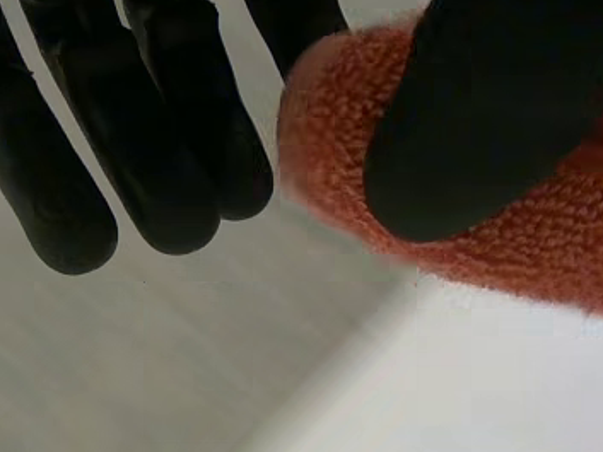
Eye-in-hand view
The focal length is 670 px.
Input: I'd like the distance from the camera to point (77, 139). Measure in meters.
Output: ~0.537 meters
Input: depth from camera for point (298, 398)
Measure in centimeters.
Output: ~58.3 centimeters
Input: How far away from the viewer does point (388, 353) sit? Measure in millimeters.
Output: ~547 millimeters
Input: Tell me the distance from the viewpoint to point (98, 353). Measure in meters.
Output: ~0.529 meters
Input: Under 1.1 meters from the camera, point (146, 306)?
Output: Yes
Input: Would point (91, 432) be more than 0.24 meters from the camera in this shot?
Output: Yes
